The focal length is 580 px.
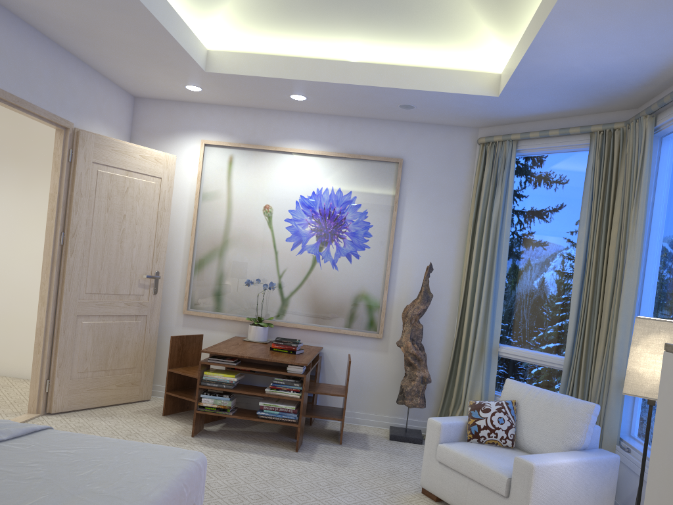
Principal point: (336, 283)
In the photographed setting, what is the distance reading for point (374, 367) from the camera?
15.6 ft

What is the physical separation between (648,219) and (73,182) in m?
3.79

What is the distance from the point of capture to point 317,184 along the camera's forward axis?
4777 millimetres

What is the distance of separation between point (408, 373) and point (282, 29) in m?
2.65

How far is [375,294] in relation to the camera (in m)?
4.75

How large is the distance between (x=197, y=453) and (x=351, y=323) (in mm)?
2661

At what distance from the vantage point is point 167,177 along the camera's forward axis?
469 centimetres

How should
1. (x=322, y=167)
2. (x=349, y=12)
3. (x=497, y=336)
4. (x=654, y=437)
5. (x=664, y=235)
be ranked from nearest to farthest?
(x=654, y=437), (x=664, y=235), (x=349, y=12), (x=497, y=336), (x=322, y=167)

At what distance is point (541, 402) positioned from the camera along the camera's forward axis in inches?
129

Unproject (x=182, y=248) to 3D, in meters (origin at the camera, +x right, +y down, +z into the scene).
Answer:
(-1.30, -0.30, 4.90)

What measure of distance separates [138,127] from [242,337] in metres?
1.98

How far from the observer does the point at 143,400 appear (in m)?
4.74

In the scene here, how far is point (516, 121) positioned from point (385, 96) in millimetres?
1037

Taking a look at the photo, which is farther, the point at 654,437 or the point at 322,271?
the point at 322,271

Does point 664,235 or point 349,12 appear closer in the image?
point 664,235

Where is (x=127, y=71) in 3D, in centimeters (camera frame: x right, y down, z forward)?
(-151, -153, 420)

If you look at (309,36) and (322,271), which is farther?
(322,271)

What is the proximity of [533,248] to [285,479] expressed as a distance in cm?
243

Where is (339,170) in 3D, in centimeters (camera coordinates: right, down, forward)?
(2, -92, 476)

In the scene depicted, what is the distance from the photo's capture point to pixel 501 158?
441 centimetres

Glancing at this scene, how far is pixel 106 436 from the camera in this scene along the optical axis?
3801 millimetres

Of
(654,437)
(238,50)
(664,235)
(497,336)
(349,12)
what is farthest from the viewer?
(497,336)

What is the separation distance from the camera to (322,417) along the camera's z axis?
4186 millimetres
